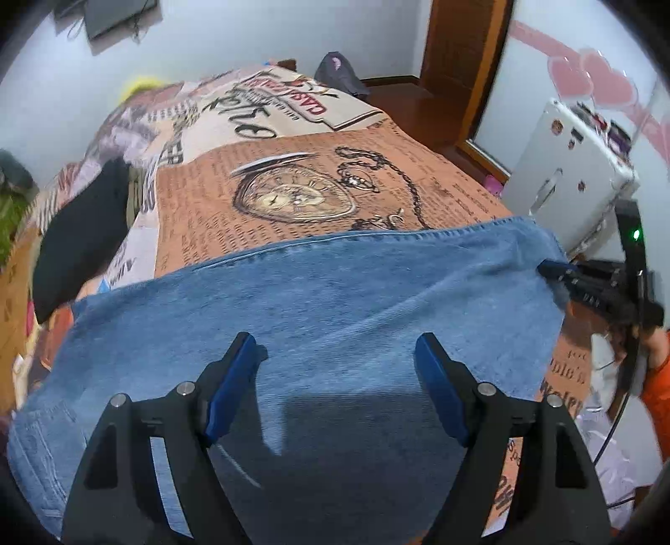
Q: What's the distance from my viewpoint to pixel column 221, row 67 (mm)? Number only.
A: 1037
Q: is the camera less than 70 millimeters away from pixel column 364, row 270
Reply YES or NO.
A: NO
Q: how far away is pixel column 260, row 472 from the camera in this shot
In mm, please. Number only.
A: 92
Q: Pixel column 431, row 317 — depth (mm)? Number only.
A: 155
